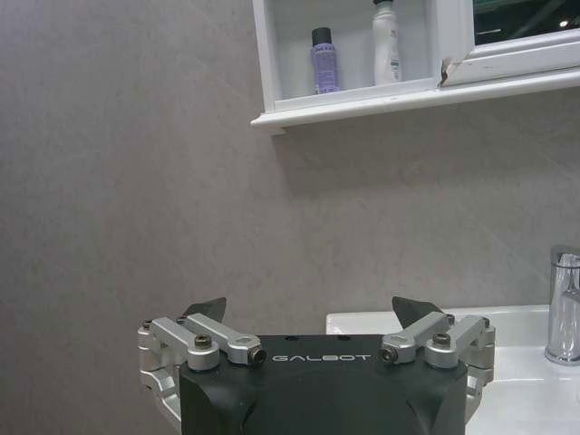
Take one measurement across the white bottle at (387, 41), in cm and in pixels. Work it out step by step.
True size ≈ 3.5 cm
Opposite edges: (374, 42), (396, 41)
Size in pixels = sqrt((396 - 374)^2 + (42 - 41)^2) = 22 px
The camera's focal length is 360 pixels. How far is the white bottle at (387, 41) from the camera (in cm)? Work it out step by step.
Depth = focal length * true size / size in pixels = 360 * 3.5 / 22 = 57.3 cm
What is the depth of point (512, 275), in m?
0.637
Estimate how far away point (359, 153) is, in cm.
64.5
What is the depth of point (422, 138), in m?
0.626
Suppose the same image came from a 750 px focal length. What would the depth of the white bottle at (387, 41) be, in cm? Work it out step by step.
Depth = focal length * true size / size in pixels = 750 * 3.5 / 22 = 119.3 cm
